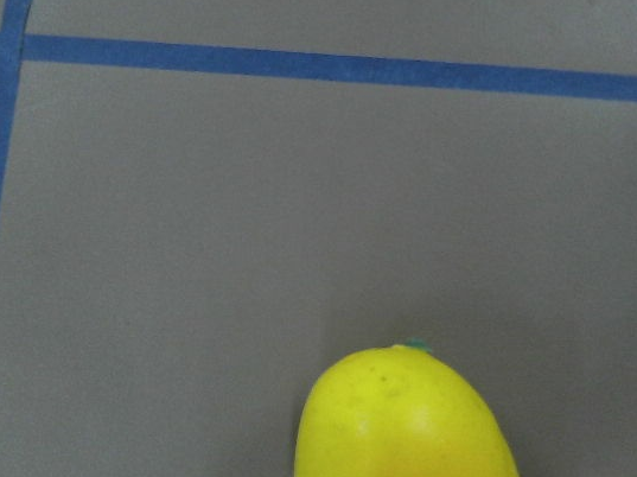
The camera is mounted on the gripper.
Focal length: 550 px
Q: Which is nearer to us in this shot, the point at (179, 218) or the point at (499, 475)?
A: the point at (499, 475)
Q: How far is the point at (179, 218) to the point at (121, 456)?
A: 8.1 cm
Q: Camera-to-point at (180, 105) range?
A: 19.5 cm
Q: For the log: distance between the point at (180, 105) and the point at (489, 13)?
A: 11.5 cm
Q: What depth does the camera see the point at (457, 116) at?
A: 19.3 cm
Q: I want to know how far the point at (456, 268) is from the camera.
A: 18.7 cm
